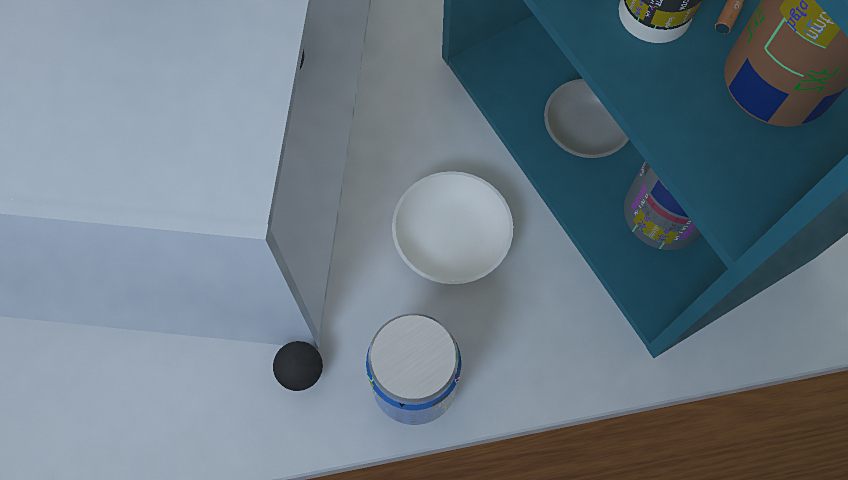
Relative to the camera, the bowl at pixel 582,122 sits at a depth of 30.0 inches.
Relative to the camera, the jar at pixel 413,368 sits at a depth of 23.6 inches.
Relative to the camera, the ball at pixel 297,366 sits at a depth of 25.9 inches.
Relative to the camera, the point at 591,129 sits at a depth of 29.9 inches.
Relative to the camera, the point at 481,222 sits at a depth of 29.1 inches.
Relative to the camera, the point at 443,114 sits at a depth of 30.8 inches.
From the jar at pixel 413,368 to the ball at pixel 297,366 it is 4.3 inches.
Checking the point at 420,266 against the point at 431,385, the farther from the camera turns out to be the point at 420,266.
